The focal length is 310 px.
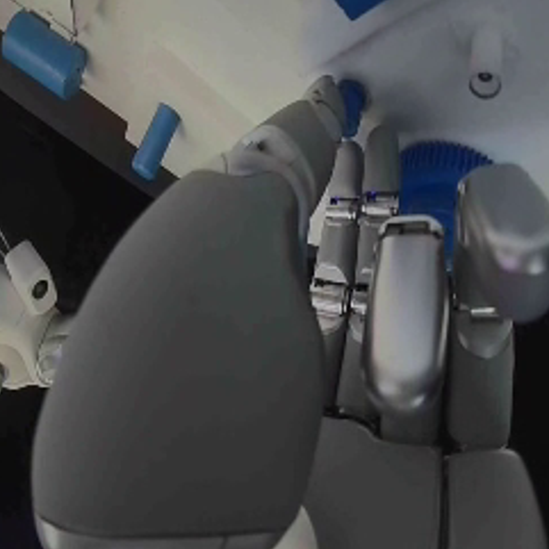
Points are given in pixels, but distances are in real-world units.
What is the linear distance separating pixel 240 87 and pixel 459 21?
0.108 meters

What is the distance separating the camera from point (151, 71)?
0.144m

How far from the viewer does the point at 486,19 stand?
0.195ft

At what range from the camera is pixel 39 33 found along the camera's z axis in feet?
0.468

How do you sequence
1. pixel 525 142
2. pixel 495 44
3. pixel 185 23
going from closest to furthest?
pixel 495 44 < pixel 525 142 < pixel 185 23

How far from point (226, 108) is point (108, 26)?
0.267 ft

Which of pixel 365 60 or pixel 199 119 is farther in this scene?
pixel 199 119

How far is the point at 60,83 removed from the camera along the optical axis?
161 mm

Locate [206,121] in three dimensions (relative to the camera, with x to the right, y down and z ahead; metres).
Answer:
(-0.040, -0.071, 0.169)

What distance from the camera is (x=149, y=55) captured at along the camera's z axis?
0.469 ft

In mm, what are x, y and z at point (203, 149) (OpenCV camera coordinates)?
(-51, -71, 208)

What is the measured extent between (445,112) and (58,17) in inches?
7.19

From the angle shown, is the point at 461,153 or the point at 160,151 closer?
the point at 461,153

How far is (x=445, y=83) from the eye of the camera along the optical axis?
8.6 cm

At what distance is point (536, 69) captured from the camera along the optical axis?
0.203ft

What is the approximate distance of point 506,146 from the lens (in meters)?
0.093

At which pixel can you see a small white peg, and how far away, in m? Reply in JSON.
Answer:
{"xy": [488, 58], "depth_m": 0.060}

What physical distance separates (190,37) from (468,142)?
5.06 inches
